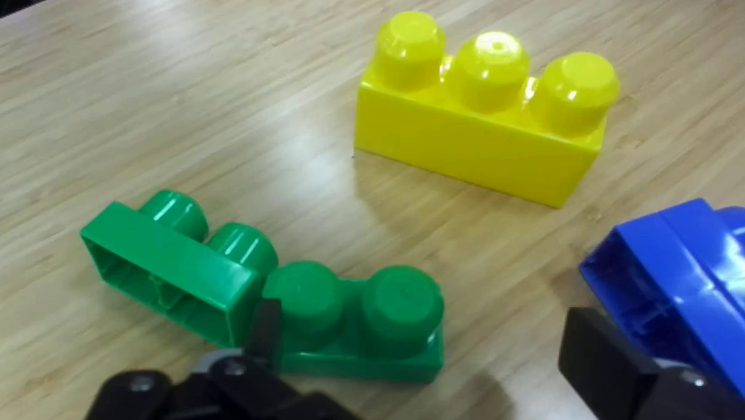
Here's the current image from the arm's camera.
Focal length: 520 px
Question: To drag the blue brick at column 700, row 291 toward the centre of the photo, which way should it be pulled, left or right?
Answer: Left.

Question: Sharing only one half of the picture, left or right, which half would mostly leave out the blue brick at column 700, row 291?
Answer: Left.

